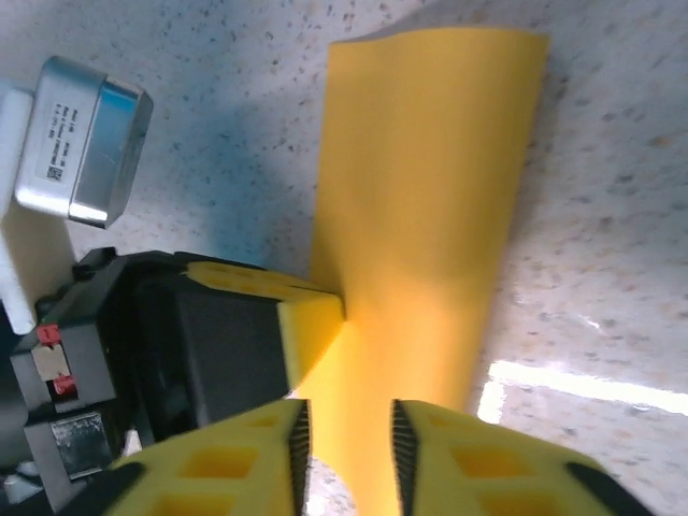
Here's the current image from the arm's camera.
Hey, which is nearer the camera, pixel (559,91) or pixel (383,204)?
Looks like pixel (559,91).
Give an estimate of the distance between pixel (383,204) and pixel (282,85). (in cm)
Roughly 7.3cm.
How far does pixel (12,380) lie from the point of view of this shot? (in cm)
Approximately 12.2cm.
